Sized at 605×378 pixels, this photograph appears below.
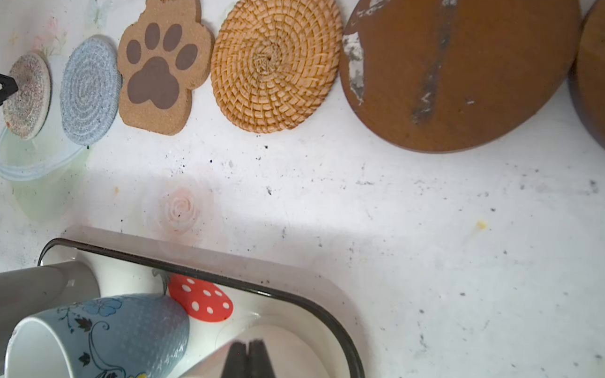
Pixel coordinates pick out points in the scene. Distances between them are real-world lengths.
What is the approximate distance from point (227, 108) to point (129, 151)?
123mm

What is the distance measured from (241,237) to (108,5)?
0.917 ft

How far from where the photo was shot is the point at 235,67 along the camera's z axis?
23.9cm

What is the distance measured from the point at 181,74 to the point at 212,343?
0.21 m

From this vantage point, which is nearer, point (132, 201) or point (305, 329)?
point (305, 329)

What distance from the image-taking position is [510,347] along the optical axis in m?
0.18

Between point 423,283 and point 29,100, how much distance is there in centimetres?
46.4

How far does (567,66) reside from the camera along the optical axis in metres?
0.17

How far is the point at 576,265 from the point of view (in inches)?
6.93

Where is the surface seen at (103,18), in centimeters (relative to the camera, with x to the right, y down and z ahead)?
(-21.6, -17.4, 30.4)

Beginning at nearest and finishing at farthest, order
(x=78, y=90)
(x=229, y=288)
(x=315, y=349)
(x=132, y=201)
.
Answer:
(x=315, y=349) → (x=229, y=288) → (x=132, y=201) → (x=78, y=90)

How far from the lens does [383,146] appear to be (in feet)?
0.68

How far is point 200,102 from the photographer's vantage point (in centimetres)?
25.5

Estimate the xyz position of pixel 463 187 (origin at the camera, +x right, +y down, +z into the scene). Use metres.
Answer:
(0.085, -0.001, 0.192)

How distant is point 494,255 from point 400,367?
79 mm

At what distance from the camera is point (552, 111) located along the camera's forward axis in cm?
18.0

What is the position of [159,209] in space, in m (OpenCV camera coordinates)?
(-0.132, 0.018, 0.270)

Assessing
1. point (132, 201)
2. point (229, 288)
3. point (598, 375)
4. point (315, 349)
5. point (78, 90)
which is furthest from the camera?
point (78, 90)

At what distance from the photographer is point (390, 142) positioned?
19.3 centimetres

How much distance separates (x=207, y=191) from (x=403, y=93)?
0.517 ft

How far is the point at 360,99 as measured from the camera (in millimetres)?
199

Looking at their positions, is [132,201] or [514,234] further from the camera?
[132,201]

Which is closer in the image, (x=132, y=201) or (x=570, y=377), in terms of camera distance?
(x=570, y=377)
